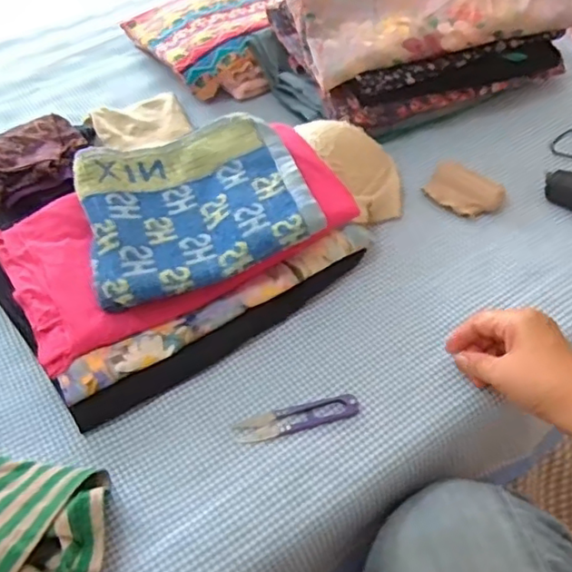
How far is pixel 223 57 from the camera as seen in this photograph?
30.34 inches

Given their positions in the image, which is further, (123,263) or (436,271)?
(436,271)

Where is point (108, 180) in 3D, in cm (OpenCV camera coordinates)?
(-16.8, -10.0, 56.6)

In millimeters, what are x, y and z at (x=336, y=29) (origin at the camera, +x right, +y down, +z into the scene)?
(59, -302, 706)

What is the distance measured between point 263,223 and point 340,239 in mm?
83

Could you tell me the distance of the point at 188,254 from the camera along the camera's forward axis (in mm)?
546

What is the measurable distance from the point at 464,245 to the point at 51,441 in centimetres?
42.1

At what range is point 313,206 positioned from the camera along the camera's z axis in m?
0.535

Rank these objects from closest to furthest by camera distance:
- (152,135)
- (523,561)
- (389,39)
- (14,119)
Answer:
(523,561) → (389,39) → (152,135) → (14,119)

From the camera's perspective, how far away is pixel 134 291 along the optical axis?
0.506 m

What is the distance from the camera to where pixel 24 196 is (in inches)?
25.26

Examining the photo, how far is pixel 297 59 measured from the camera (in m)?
0.725

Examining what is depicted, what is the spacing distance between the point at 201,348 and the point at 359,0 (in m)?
0.470

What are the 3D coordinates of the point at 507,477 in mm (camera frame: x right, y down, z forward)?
(211, 182, 571)

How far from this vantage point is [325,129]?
621 mm

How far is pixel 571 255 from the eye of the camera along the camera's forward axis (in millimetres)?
581

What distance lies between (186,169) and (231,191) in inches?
2.47

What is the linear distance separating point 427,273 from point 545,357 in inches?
6.94

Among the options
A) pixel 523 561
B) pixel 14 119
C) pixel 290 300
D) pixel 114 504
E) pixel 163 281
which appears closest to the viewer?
pixel 523 561

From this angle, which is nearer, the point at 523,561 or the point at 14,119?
the point at 523,561

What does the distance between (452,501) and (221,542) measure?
0.600ft

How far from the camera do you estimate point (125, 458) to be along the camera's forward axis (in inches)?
18.95
